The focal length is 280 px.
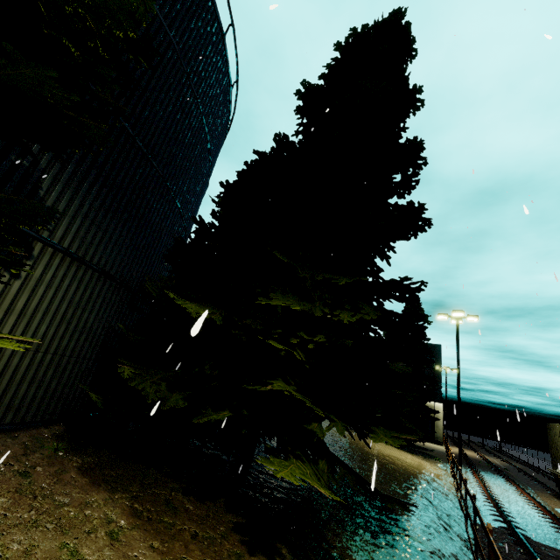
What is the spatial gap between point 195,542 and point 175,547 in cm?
32

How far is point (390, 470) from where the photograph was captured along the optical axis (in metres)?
11.7

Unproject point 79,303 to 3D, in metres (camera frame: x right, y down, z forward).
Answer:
(-4.08, 0.47, 5.69)

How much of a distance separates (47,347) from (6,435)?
1419mm

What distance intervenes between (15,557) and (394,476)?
38.6 ft

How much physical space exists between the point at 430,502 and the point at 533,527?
14.7 feet

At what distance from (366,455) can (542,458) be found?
3136 inches

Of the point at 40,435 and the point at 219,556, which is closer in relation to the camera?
the point at 219,556

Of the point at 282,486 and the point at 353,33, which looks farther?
the point at 353,33

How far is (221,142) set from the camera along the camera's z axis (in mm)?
13016

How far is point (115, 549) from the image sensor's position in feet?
10.5

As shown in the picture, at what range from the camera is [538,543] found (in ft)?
27.8

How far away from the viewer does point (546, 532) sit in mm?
9766

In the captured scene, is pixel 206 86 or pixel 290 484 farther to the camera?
pixel 206 86

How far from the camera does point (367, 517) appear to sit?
6.15 meters

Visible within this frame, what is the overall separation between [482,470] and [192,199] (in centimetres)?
2852

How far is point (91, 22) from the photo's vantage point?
241 cm

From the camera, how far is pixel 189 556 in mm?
3504

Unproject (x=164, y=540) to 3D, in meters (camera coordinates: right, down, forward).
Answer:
(-1.48, 3.35, 3.60)

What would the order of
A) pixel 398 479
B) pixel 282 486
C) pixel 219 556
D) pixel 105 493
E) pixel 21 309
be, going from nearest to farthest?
pixel 219 556 < pixel 105 493 < pixel 21 309 < pixel 282 486 < pixel 398 479

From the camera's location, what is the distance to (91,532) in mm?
3309

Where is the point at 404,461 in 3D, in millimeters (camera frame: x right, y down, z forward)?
(6833, 9949, 15344)

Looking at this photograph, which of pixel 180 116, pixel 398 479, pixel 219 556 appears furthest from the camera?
pixel 398 479
